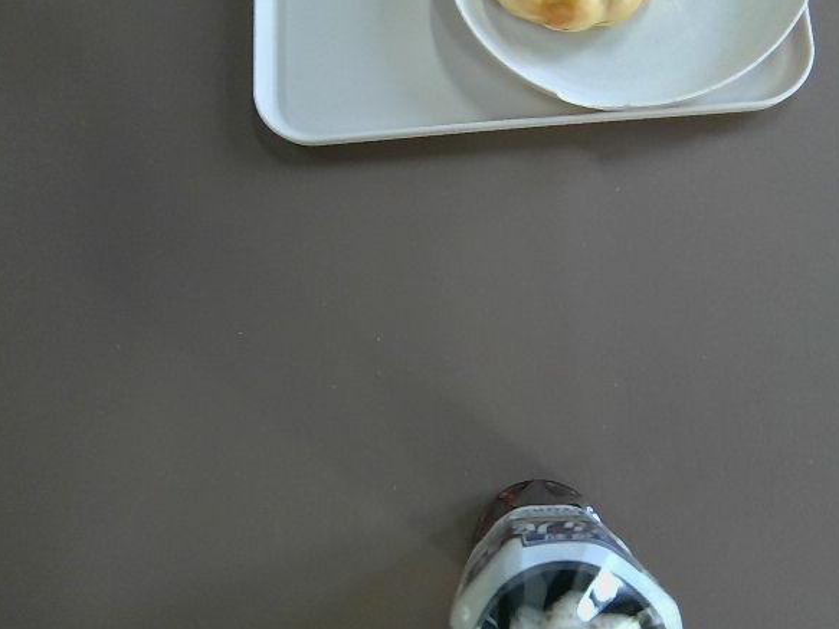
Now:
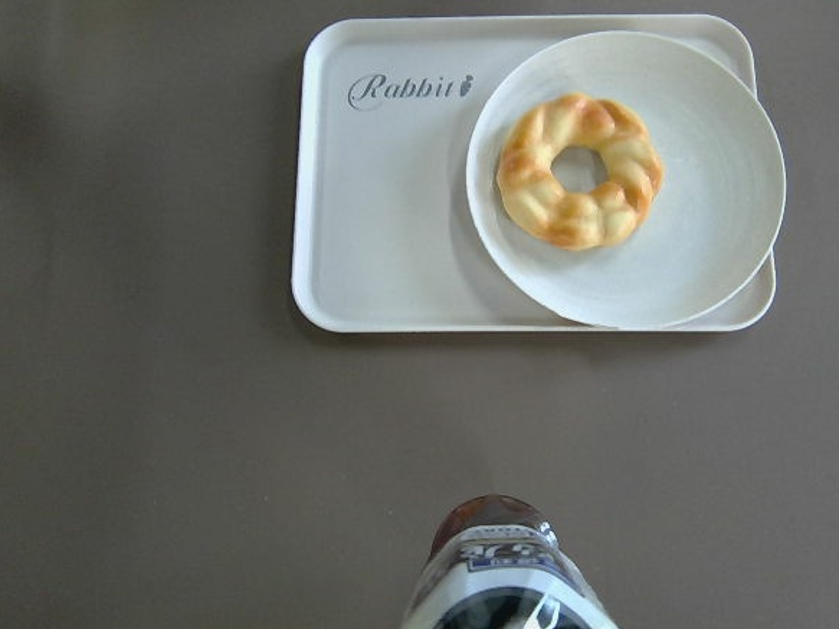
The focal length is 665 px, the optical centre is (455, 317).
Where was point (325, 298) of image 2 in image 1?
[293, 111]
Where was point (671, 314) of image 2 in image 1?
[691, 91]
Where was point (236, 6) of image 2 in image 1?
out of view
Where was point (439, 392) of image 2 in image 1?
[427, 205]
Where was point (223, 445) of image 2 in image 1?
[190, 279]
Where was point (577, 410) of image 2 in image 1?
[587, 214]
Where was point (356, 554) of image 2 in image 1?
[343, 387]
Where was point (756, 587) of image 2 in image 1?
[805, 397]
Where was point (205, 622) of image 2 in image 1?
[179, 469]
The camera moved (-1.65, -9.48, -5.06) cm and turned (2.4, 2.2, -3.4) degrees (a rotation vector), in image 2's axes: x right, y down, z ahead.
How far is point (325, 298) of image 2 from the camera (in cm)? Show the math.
Match in image 1: (293, 111)
Lens distortion: small
With the camera's turn undone = (293, 111) rotated by (-2.4, -2.2, 3.4) degrees = (280, 129)
Disparity in y = 129 − 298 = -169 px
Pixels from centre = 129 − 317 = -188 px
Depth = (focal length × move down − pixels from centre × move ahead) ÷ disparity = (665 × (-9.48) − (-188) × (-5.06)) ÷ (-169) = (-6304.2 − 951.28) ÷ (-169) = -7255.48 ÷ (-169) = 42.9 cm
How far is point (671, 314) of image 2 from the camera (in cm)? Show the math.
Match in image 1: (691, 91)
Lens distortion: small
With the camera's turn undone = (691, 91) rotated by (-2.4, -2.2, 3.4) degrees = (672, 138)
Disparity in y = 138 − 314 = -176 px
Pixels from centre = 138 − 317 = -179 px
Depth = (focal length × move down − pixels from centre × move ahead) ÷ disparity = (665 × (-9.48) − (-179) × (-5.06)) ÷ (-176) = (-6304.2 − 905.74) ÷ (-176) = -7209.94 ÷ (-176) = 41.0 cm
